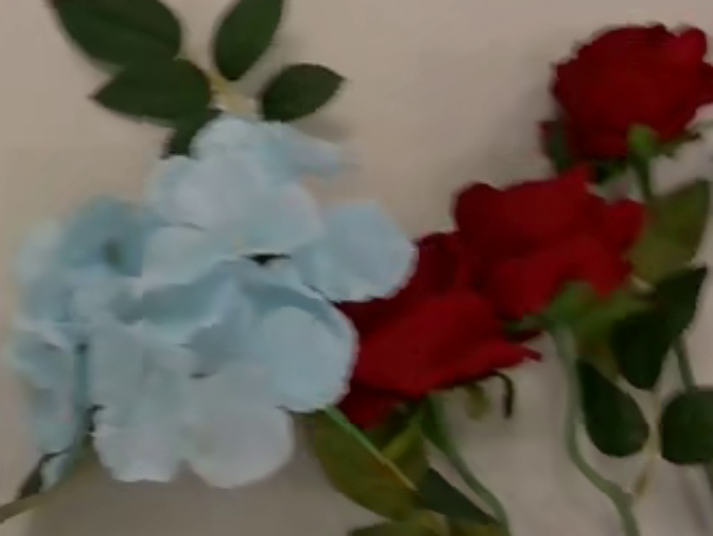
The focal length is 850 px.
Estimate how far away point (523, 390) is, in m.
0.397
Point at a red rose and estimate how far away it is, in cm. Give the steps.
Location: (597, 100)
Endpoints: (619, 28), (655, 132)
Size in pixels = √((655 − 619)² + (132 − 28)²) = 110 px
Physical size ≈ 5.3 cm
Distance from the camera = focal length × physical size ÷ size in pixels = 850 × 5.3 ÷ 110 = 41.0 cm
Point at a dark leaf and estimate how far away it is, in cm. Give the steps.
Location: (251, 22)
Endpoints: (231, 6), (271, 42)
Size in pixels = √((271 − 231)² + (42 − 6)²) = 54 px
Physical size ≈ 2.8 cm
Distance from the camera = focal length × physical size ÷ size in pixels = 850 × 2.8 ÷ 54 = 44.1 cm
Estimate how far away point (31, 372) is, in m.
0.328
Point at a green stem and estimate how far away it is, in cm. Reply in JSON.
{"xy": [571, 431], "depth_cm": 38.2}
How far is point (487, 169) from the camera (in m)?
0.444
